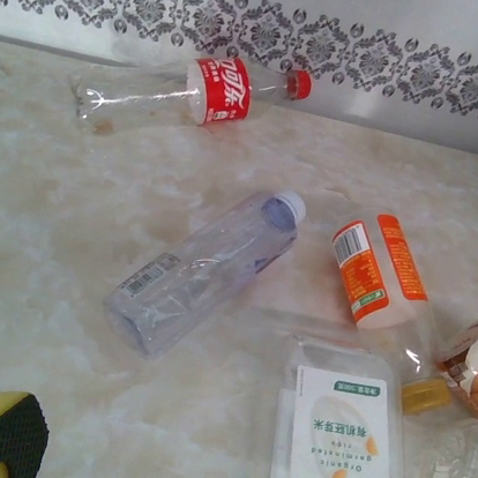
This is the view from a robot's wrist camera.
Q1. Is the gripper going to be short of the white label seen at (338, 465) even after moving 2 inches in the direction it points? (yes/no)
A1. yes

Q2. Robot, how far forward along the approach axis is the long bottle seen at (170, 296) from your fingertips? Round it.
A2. approx. 7 inches

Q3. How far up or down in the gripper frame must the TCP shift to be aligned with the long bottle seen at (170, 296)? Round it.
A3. 3 inches down

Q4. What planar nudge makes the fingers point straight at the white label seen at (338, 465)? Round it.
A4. 2 inches to the right, then 6 inches down

